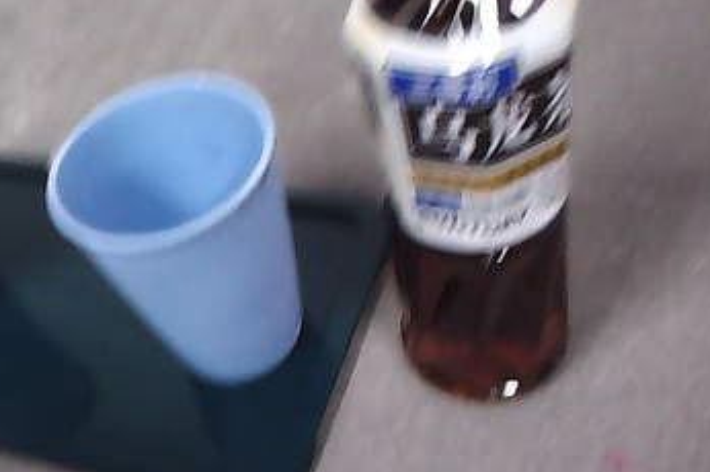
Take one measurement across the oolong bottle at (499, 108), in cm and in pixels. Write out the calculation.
Physical size ≈ 5.6 cm
Endpoints: (369, 103), (572, 111)
Size in pixels = sqrt((572 - 369)^2 + (111 - 103)^2) = 203 px
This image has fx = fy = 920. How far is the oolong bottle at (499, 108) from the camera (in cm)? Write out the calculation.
Distance = focal length * physical size / size in pixels = 920 * 5.6 / 203 = 25.4 cm
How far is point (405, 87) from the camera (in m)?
0.244
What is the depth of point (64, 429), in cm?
39.4
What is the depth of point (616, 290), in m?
0.375
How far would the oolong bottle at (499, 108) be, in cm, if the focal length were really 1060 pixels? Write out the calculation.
Distance = focal length * physical size / size in pixels = 1060 * 5.6 / 203 = 29.2 cm
